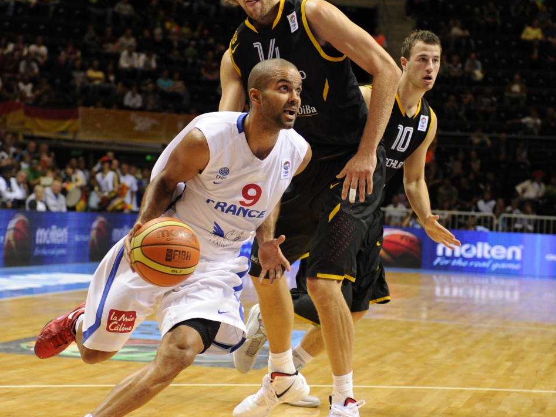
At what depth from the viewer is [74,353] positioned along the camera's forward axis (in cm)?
709

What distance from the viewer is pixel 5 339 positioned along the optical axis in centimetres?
764

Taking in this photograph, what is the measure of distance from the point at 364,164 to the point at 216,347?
1.05m

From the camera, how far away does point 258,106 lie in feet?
13.3

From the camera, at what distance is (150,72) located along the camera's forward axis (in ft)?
81.8

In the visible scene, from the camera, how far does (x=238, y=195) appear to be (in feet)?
13.7

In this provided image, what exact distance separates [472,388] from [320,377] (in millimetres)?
971

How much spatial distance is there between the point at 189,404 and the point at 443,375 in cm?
219

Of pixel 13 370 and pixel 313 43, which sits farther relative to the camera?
pixel 13 370

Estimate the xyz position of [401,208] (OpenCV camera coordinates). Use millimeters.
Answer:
(2689, -7, 21430)

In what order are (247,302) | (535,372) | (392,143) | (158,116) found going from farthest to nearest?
(158,116) > (247,302) > (535,372) > (392,143)

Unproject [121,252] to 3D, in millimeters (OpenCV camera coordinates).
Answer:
(-637, 178, 4017)

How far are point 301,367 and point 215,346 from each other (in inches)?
76.1

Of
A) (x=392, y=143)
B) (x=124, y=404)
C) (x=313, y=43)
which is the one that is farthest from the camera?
(x=392, y=143)

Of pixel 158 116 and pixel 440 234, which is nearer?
pixel 440 234

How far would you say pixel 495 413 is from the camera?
539 centimetres

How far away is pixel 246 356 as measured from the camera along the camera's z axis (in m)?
5.52

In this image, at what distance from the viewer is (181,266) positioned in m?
3.77

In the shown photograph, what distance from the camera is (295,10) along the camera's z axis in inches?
179

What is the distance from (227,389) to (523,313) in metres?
6.75

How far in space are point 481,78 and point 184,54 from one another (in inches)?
305

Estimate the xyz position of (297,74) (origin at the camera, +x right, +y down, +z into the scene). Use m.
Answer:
(0.08, -0.54, 4.02)

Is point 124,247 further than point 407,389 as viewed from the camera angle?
No
